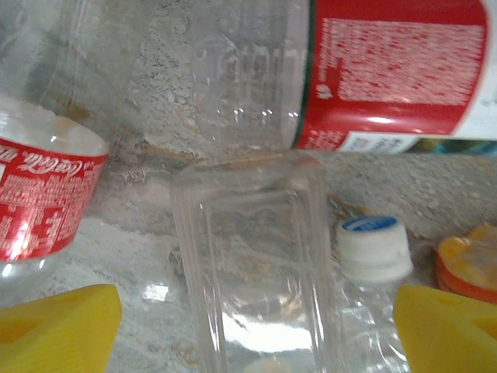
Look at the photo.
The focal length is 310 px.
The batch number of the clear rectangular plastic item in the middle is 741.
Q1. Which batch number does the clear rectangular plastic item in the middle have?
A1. 741

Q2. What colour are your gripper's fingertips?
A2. Yellow

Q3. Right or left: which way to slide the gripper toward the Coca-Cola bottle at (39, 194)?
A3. left

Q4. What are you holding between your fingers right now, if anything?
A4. Nothing

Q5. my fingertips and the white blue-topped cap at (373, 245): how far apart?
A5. approx. 6.2 centimetres

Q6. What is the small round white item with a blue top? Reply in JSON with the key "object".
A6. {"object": "bottle cap"}

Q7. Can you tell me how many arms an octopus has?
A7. Eight

